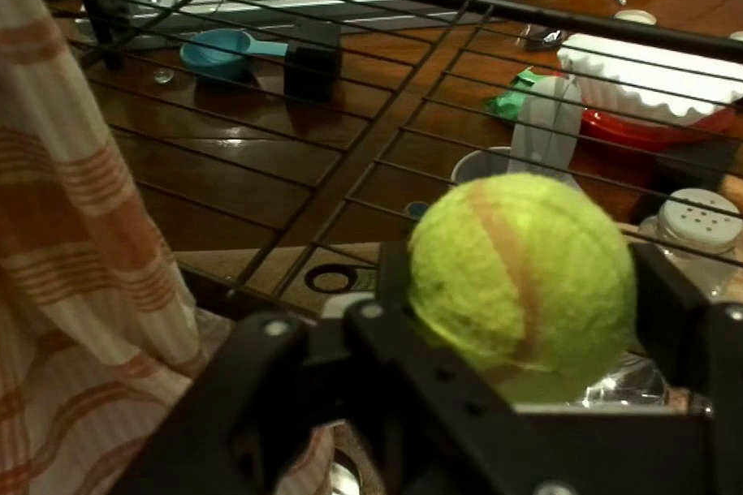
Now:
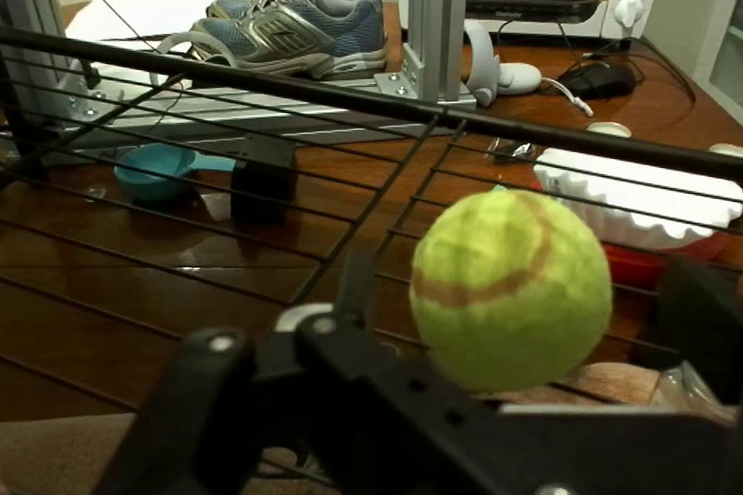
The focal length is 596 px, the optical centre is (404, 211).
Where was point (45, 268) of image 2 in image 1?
[130, 138]
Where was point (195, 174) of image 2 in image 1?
[250, 59]
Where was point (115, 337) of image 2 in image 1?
[195, 194]
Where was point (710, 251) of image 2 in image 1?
[712, 129]
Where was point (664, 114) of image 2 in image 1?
[698, 4]
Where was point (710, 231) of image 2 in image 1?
[716, 109]
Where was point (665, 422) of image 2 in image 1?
on the gripper
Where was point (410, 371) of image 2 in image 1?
on the gripper
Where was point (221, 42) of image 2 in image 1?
out of view
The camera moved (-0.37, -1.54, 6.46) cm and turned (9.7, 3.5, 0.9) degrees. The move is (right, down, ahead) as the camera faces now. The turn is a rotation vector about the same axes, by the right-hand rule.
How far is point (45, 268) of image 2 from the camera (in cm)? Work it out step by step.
Same point in image 1: (130, 138)
Lens distortion: small
Without the rotation = (130, 138) rotated by (-9.7, -3.5, -0.9) degrees = (86, 243)
Shift in x = 86 - 45 = 41 px
Pixels from centre = 86 - 404 = -318 px
Depth = (focal length * move right - pixels from centre * move ahead) / shift = (596 * (-0.37) - (-318) * 6.46) / 41 = (-220.52 - (-2054.28)) / 41 = 1833.76 / 41 = 44.7 cm
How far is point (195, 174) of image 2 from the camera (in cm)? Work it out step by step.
Same point in image 1: (250, 59)
Lens distortion: small
Without the rotation = (250, 59) rotated by (-9.7, -3.5, -0.9) degrees = (214, 164)
Shift in x = 214 - 195 = 19 px
Pixels from centre = 214 - 404 = -190 px
Depth = (focal length * move right - pixels from centre * move ahead) / shift = (596 * (-0.37) - (-190) * 6.46) / 19 = (-220.52 - (-1227.4)) / 19 = 1006.88 / 19 = 53.0 cm
